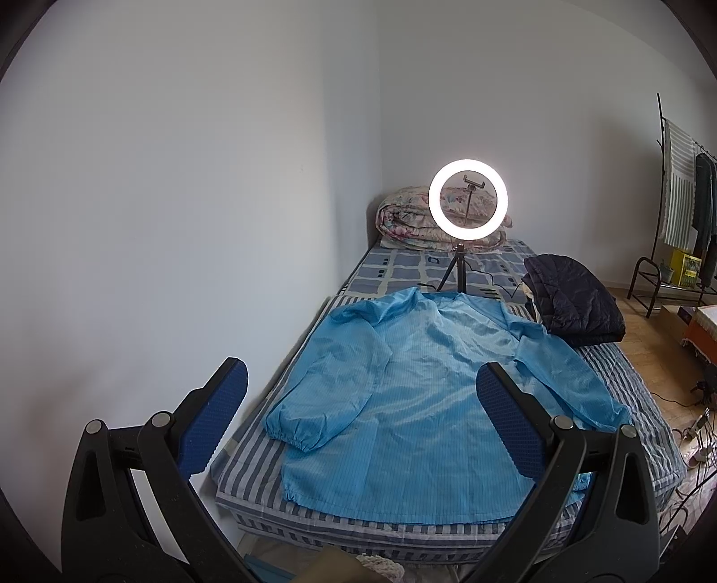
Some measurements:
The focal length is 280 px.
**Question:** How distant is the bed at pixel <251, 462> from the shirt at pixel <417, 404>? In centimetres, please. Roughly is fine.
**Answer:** 34

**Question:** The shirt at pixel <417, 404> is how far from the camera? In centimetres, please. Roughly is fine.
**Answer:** 51

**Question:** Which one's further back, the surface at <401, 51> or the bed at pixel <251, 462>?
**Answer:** surface at <401, 51>

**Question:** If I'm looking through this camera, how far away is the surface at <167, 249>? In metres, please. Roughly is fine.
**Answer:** 0.31

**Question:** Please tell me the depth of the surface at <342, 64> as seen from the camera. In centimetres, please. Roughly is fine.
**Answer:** 86

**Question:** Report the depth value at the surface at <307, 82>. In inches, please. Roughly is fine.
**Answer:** 25

